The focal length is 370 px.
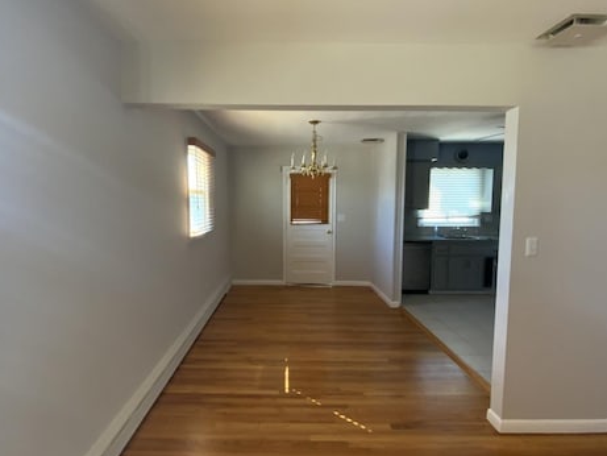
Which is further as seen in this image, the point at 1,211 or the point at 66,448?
the point at 66,448

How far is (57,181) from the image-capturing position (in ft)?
4.90

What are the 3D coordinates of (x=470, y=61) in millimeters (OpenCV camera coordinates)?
(960, -966, 2207)

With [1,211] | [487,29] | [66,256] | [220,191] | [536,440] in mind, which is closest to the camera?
[1,211]

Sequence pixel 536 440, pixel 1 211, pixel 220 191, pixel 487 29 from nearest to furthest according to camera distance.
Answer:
pixel 1 211, pixel 487 29, pixel 536 440, pixel 220 191

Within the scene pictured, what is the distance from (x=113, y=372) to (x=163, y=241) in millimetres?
1082

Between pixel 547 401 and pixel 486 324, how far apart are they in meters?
2.03

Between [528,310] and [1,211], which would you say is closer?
[1,211]

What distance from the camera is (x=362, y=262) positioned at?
6.31 meters

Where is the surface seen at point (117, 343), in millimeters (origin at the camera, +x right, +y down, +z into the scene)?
(-1089, 673, 2071)

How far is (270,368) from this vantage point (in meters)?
3.22

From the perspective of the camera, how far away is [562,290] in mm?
2412

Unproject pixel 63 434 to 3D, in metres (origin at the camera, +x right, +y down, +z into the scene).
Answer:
(-1.07, 0.92, 1.56)

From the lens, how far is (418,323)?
4460 millimetres

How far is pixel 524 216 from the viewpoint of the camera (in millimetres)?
2348

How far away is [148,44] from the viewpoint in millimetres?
2088

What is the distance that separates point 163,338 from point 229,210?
3.47m

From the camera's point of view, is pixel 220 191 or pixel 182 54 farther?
pixel 220 191

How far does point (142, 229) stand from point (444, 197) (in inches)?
201

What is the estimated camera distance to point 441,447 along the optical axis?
2.28 m

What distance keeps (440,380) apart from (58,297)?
287 cm

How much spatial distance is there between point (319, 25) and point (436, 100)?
2.65ft

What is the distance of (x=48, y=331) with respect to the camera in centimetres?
145
